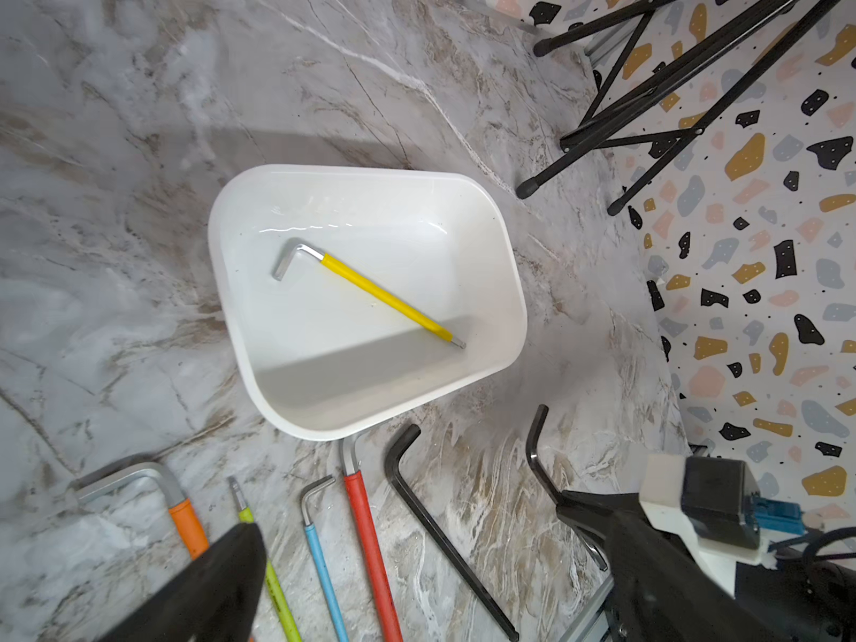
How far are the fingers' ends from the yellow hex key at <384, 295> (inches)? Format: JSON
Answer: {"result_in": 9.3}
